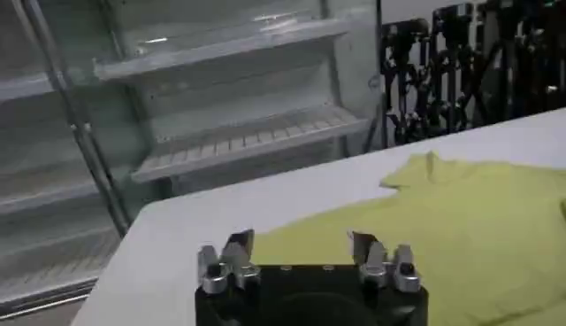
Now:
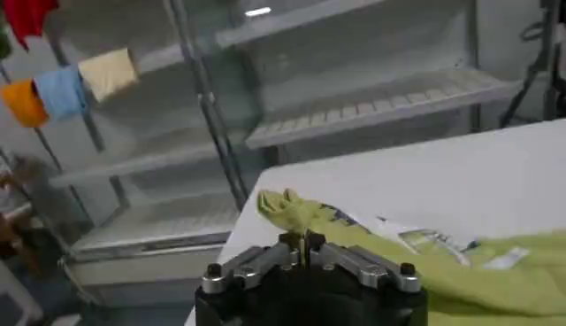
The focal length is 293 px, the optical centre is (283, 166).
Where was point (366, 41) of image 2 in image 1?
[250, 80]
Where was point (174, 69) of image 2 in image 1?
[43, 98]
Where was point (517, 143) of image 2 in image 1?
[352, 169]
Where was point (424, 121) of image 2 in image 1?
[304, 150]
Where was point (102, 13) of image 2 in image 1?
out of view
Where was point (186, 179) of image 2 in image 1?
[59, 220]
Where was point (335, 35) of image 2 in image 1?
[222, 73]
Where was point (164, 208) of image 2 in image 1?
[27, 258]
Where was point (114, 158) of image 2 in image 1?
out of view
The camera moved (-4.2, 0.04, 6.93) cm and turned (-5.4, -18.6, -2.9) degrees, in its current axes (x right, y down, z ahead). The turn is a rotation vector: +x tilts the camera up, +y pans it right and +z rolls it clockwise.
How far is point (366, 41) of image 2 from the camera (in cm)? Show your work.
Same point in image 1: (250, 80)
Lens distortion: small
With the camera's turn undone = (250, 80) rotated by (5.4, 18.6, 2.9) degrees = (352, 48)
Shift in x = 352 - 366 = -14 px
Pixels from centre = 352 - 283 = 69 px
Depth = (focal length * move right - pixels from centre * move ahead) / shift = (293 * (-4.2) - 69 * 6.93) / (-14) = (-1230.6 - 478.17) / (-14) = -1708.77 / (-14) = 122.1 cm
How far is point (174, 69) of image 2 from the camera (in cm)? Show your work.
Same point in image 1: (43, 98)
Lens distortion: small
With the camera's turn undone = (43, 98) rotated by (5.4, 18.6, 2.9) degrees = (172, 75)
Shift in y = 75 - 69 = 6 px, too small to triangulate
Depth by eye ≈ 135.8 cm
